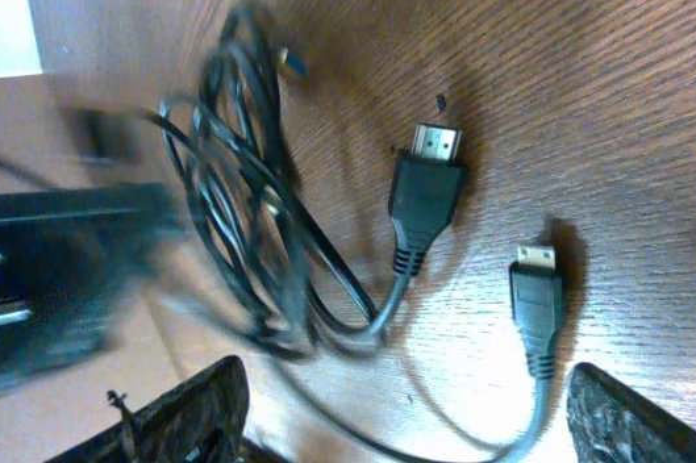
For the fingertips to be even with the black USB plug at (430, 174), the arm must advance 2.2 in.
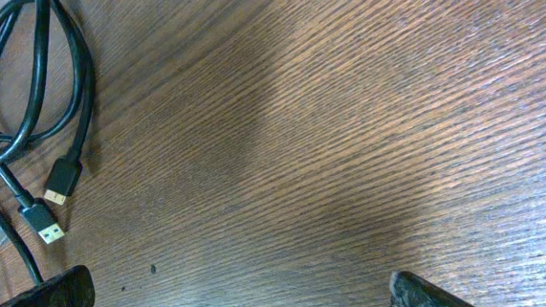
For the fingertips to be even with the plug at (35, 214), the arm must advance 4.1 in.
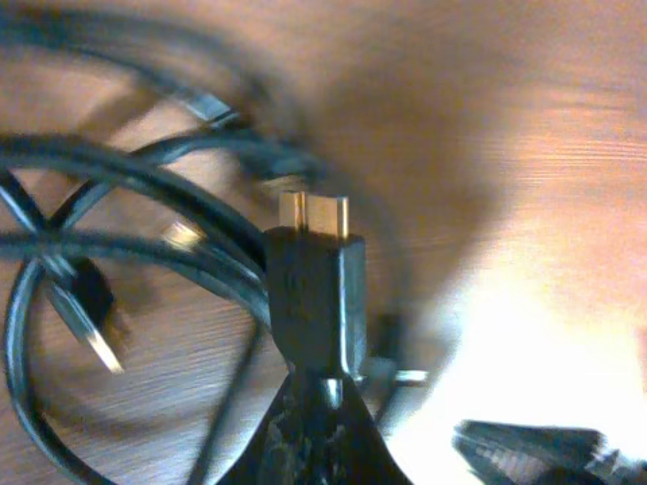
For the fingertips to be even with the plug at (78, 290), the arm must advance 1.2 in.
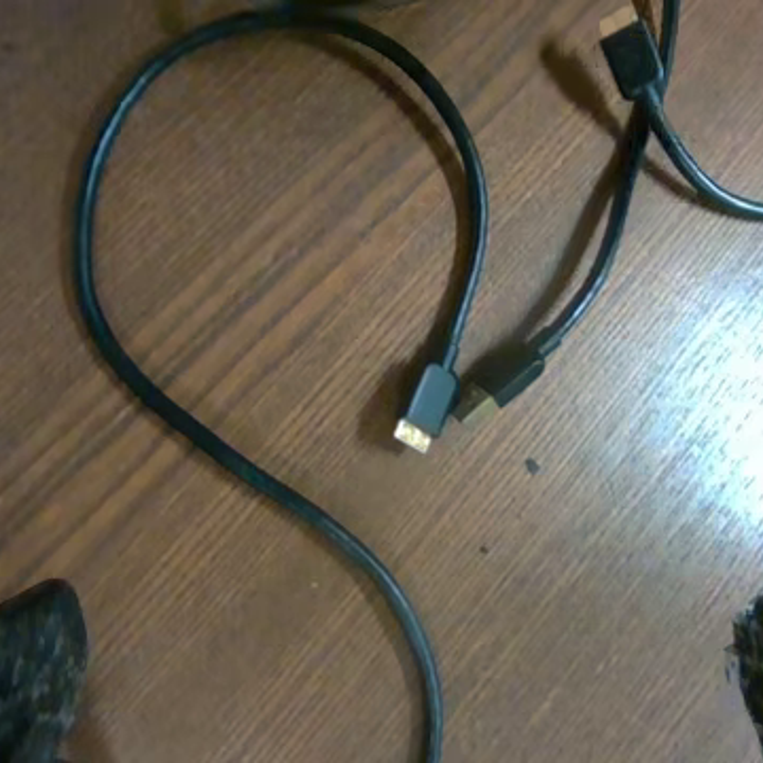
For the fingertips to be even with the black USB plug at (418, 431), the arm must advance 4.4 in.
